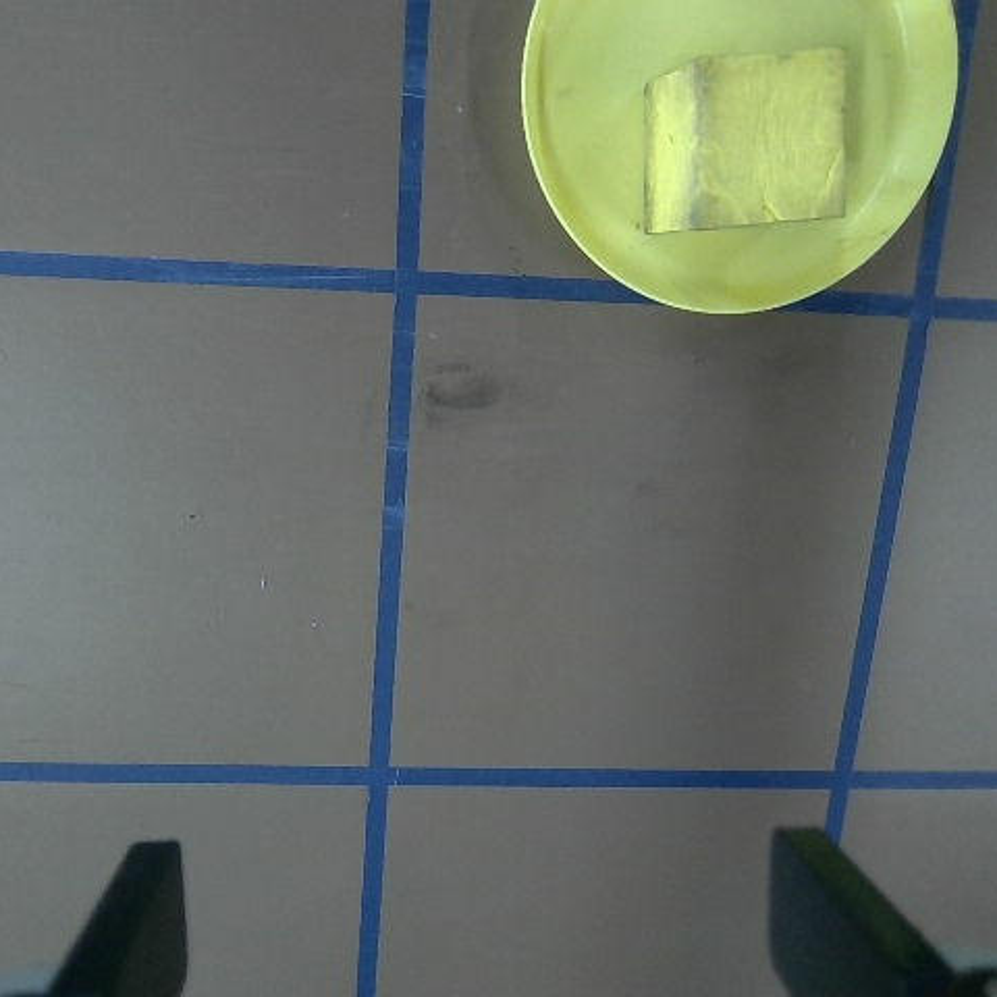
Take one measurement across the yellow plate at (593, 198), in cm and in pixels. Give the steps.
Actual span ~ 17.7 cm
Opposite edges: (530, 156), (941, 156)
Span in the image = 941 - 530 = 411 px
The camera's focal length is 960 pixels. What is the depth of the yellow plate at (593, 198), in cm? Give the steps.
Distance from the camera = focal length * actual span / span in the image = 960 * 17.7 / 411 = 41.3 cm
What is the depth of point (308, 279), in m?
0.42
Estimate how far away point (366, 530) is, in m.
0.45
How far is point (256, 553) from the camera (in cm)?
44.6
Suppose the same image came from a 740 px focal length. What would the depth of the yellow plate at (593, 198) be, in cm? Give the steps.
Distance from the camera = focal length * actual span / span in the image = 740 * 17.7 / 411 = 31.9 cm
